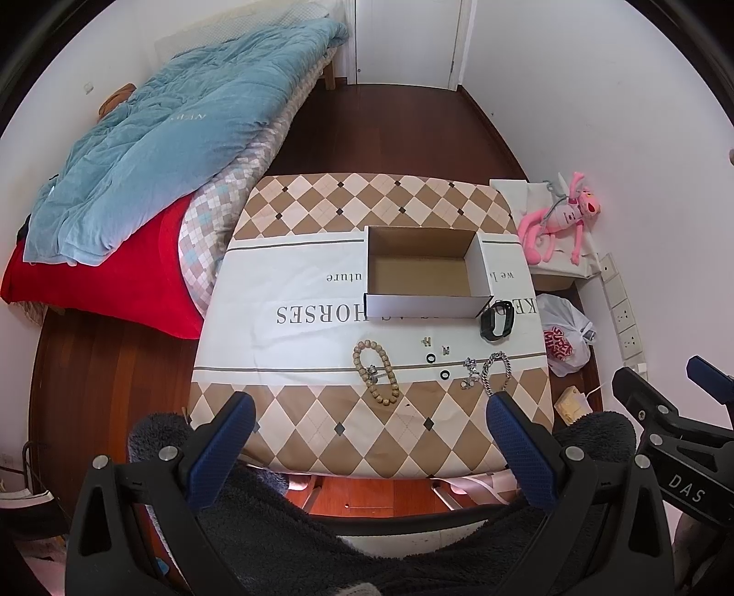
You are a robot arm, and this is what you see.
Give a pixel on the black wristband, and its distance along the optical axis in centimetres. -> column 497, row 321, 42.9 centimeters
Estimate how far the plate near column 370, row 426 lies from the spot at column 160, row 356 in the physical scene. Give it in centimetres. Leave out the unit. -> no plate visible
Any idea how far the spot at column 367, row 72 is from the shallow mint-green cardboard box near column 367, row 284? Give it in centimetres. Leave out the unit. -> not in this picture
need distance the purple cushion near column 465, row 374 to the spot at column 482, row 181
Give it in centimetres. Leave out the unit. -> no purple cushion visible
Find the distance between the diamond-patterned cloth near column 321, row 426 and the camera. Give it in centimetres. Leave out the unit. -> 35.9
Give a pixel on the open empty cardboard box, and its distance along the optical axis in centimetres. -> column 425, row 275, 46.1 centimeters
